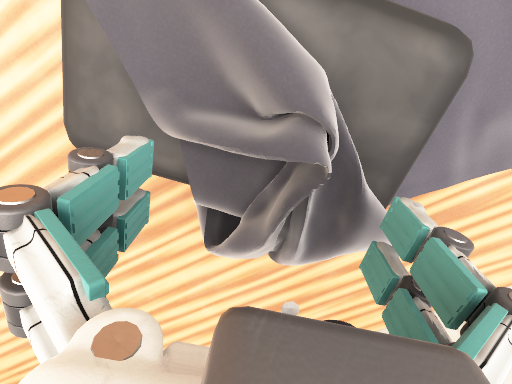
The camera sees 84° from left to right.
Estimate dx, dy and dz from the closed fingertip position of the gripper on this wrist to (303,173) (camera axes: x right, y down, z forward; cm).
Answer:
(2.3, -2.0, 2.1)

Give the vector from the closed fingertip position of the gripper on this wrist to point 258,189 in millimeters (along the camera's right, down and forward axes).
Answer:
(-4, -11, 61)

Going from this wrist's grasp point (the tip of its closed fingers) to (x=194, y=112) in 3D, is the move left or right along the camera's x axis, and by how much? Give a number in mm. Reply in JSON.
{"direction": "left", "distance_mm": 43}

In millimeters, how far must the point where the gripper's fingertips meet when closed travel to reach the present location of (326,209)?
72

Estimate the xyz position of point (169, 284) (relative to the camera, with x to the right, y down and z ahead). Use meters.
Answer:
(-0.113, 0.121, 0.372)

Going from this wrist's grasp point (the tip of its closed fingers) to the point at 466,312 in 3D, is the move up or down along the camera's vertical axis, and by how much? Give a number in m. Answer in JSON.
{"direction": "down", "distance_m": 0.030}

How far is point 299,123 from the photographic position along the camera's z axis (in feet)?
0.50

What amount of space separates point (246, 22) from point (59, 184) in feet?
0.37

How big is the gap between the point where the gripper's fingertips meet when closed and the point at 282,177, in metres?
0.05

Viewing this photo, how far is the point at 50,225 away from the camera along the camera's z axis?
7.0cm

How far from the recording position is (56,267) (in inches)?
2.40

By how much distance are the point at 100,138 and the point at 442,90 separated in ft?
0.74

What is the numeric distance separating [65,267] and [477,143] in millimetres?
334

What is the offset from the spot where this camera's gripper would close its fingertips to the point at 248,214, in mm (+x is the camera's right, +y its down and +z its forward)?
(-11, 8, 63)

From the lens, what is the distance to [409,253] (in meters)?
0.12

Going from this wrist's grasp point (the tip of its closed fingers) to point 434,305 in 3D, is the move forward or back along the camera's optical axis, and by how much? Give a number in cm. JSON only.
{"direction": "back", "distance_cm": 4.6}

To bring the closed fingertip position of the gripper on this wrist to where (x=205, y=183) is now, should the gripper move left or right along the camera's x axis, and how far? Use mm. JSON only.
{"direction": "left", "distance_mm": 42}

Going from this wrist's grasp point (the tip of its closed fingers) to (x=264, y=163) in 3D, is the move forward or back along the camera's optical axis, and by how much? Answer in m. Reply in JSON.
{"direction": "forward", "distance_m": 0.050}

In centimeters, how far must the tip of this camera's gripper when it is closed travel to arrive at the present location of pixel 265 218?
4.5

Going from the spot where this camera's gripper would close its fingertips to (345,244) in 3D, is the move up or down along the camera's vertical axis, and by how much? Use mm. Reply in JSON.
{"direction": "down", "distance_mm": 29}
